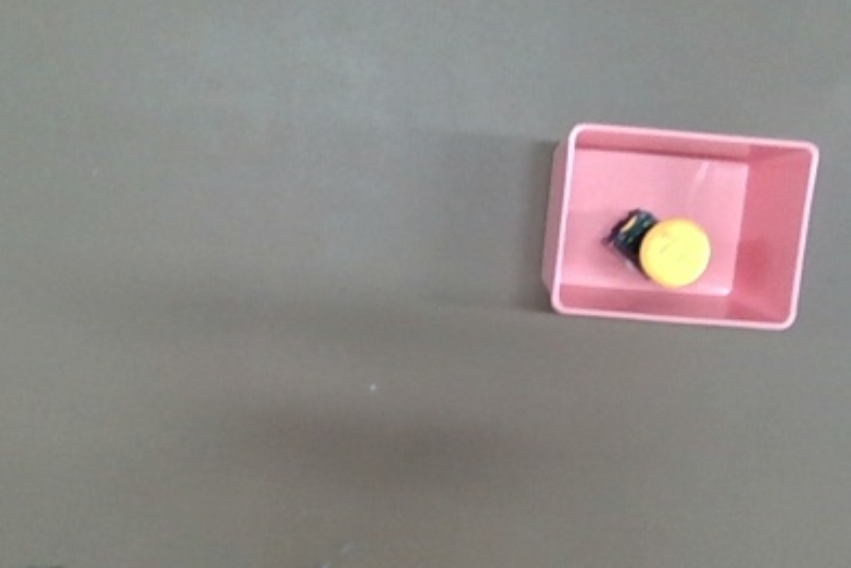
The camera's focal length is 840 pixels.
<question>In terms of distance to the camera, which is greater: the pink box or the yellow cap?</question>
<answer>The pink box</answer>
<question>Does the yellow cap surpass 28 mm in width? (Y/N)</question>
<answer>Y</answer>
